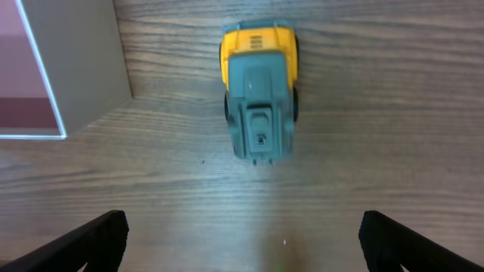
- the yellow-wheeled toy truck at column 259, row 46 side relative to gripper (left/right): right
- the yellow-wheeled toy truck along-axis distance ahead of gripper: 10.9 cm
